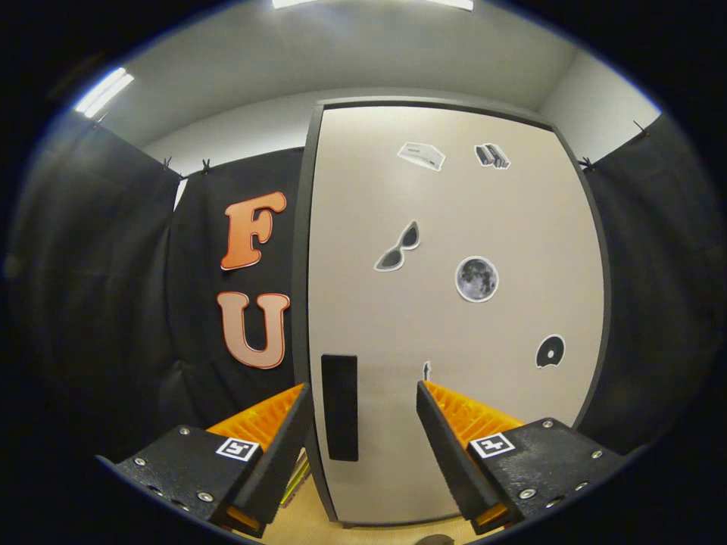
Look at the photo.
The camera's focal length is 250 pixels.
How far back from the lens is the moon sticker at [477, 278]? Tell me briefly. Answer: Maybe 20 cm.
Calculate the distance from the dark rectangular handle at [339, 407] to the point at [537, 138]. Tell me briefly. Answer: Roughly 42 cm in a straight line.
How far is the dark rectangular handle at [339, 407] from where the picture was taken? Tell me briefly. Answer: 19 cm, roughly.
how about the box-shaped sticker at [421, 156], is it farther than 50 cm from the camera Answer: nope
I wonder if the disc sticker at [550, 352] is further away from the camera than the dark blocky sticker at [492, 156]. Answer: nope
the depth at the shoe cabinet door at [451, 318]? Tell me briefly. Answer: 19 cm or so.
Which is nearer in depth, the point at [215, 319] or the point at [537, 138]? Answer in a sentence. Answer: It's the point at [537, 138].
